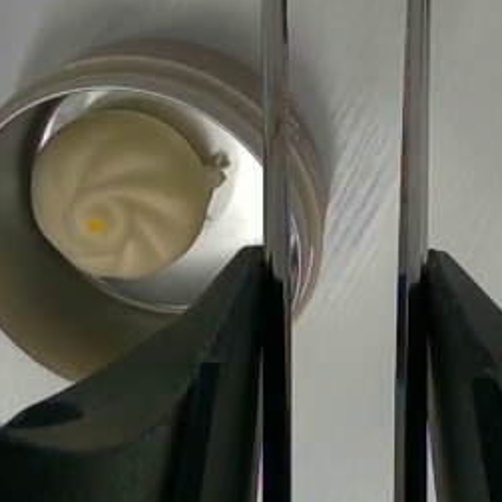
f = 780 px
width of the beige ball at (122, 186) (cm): 5.6
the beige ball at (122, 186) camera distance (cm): 24.8
